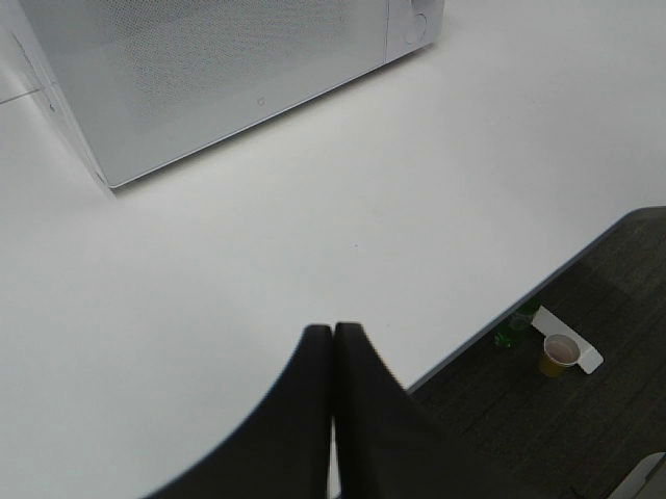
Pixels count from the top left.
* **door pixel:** Not in frame.
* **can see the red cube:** No.
* **dark floor position in the image:** x=584, y=282
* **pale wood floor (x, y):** Not visible.
